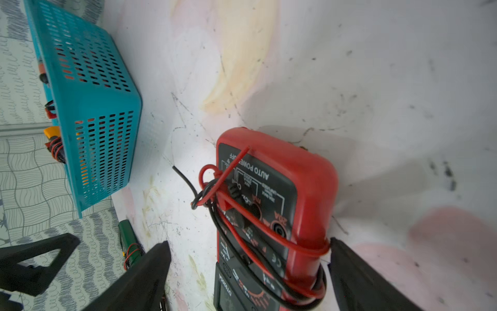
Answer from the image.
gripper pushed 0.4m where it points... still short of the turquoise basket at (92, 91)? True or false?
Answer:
False
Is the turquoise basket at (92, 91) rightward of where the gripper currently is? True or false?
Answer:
False
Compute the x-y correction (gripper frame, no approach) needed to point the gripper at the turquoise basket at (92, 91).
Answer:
Left 0.209m, up 0.052m
